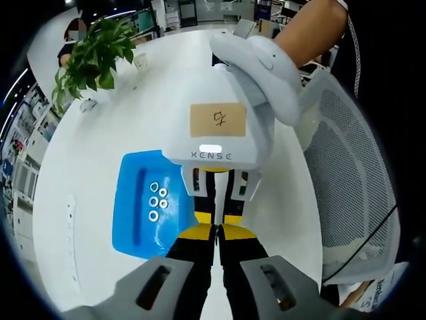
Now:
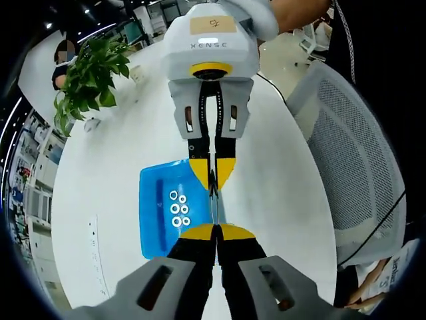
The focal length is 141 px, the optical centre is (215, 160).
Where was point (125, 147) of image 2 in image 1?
[115, 131]
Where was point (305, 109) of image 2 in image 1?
[305, 117]
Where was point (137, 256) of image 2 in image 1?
[108, 245]
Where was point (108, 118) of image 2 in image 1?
[105, 101]
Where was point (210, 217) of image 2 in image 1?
[189, 215]
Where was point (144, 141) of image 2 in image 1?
[135, 128]
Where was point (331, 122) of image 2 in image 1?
[330, 133]
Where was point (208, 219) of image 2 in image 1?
[187, 217]
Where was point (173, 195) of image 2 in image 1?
[154, 186]
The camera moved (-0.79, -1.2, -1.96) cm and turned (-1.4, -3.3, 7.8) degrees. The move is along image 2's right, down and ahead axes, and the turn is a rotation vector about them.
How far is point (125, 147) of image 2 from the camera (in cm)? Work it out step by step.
Same point in image 1: (115, 131)
Lens distortion: too large to triangulate
Estimated depth ≈ 35.3 cm
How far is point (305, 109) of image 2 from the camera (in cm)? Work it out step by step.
Same point in image 1: (305, 117)
Lens distortion: too large to triangulate
Estimated depth ≈ 29.7 cm
